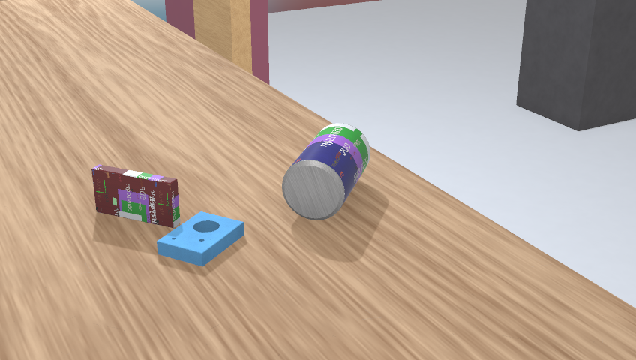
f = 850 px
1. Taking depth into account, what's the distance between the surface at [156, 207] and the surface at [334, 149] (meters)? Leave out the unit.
0.191
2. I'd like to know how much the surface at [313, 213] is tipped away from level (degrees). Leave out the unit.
90
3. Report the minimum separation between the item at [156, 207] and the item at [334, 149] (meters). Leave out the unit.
0.104
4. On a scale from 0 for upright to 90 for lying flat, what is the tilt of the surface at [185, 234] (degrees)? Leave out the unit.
90
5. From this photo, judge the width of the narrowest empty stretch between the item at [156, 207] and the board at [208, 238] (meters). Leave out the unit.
0.018
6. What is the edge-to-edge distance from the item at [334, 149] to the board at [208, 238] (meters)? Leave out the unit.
0.055
